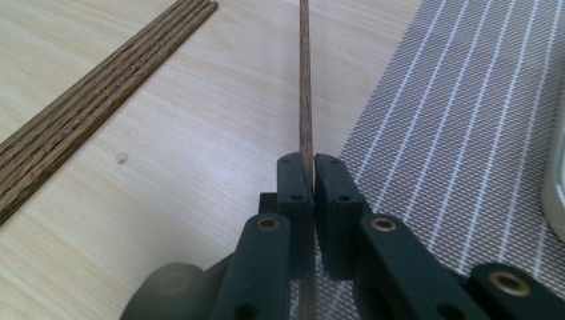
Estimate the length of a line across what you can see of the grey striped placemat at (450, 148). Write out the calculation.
Physical size ~ 9.6 cm
Opposite edges: (344, 148), (548, 148)
Size in the image = 548 - 344 = 204 px
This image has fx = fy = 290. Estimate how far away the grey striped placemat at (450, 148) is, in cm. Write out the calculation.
Distance = focal length * physical size / size in the image = 290 * 9.6 / 204 = 13.6 cm
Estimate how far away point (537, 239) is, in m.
0.118
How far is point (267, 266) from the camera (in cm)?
5.6
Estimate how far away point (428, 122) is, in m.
0.145
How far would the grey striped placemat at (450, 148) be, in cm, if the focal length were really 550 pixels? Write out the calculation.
Distance = focal length * physical size / size in the image = 550 * 9.6 / 204 = 25.9 cm
